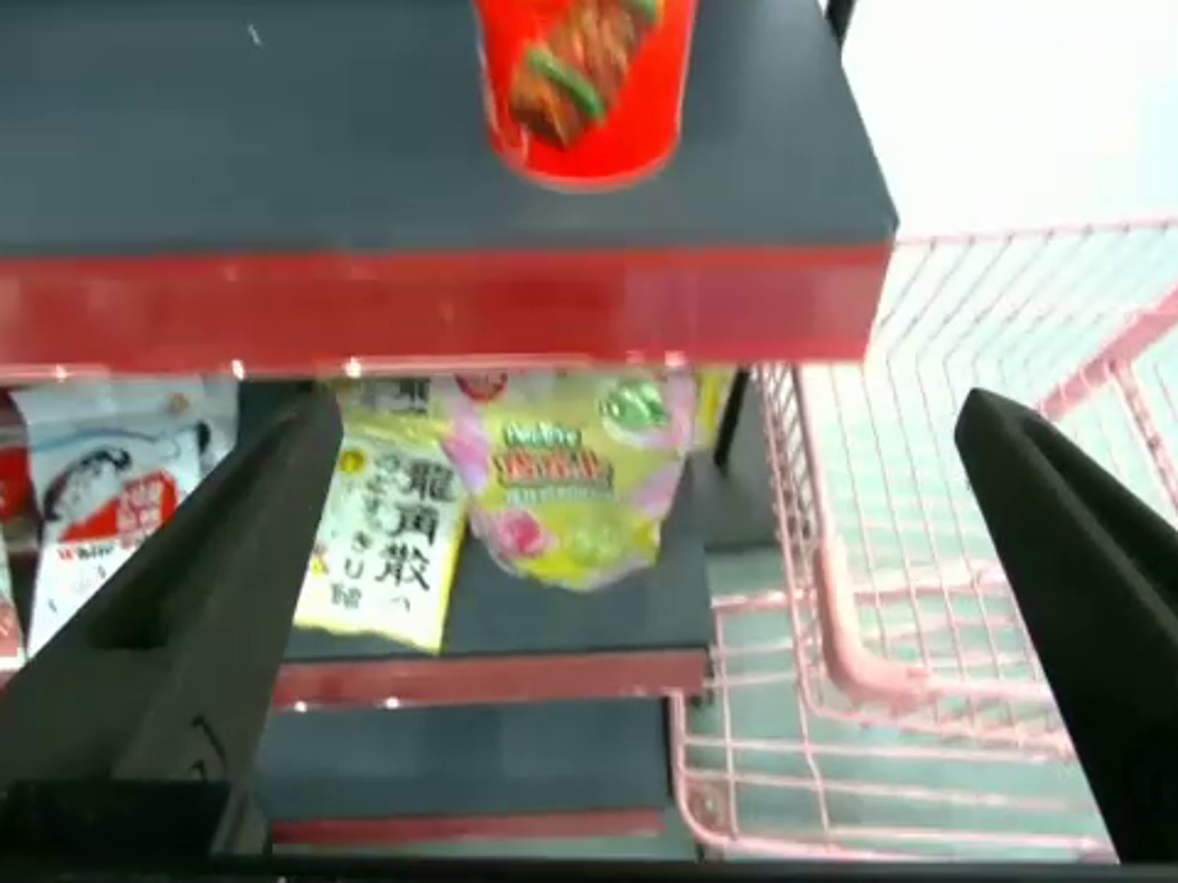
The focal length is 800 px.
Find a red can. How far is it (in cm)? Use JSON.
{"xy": [582, 57], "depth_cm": 21.7}
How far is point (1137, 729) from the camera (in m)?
0.085
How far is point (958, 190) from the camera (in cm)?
169.1
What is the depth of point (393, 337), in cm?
25.3
